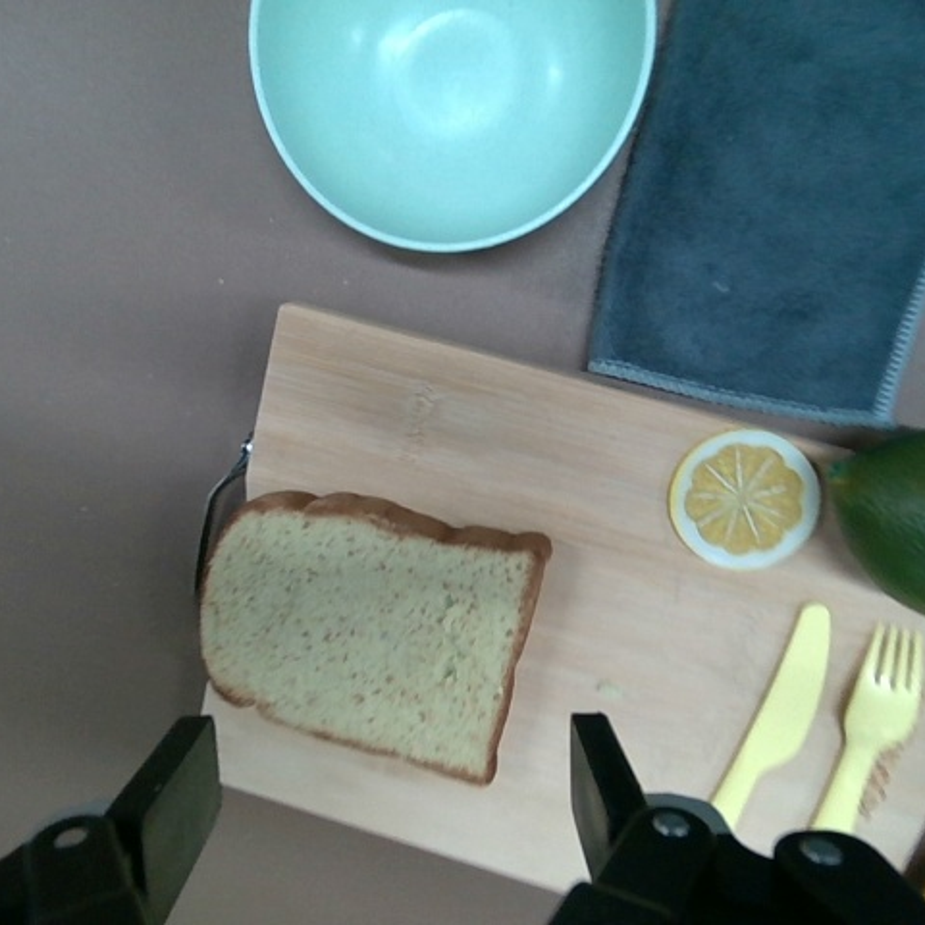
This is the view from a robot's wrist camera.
> Would the grey cloth at (818, 133) be in the half of this photo touching the neighbouring image if the neighbour went on the left?
[a] no [b] yes
a
> If you cut the picture in two and binned the half without the part of the wooden cutting board at (660, 640), which half, right or left, did you bin?
[a] left [b] right
a
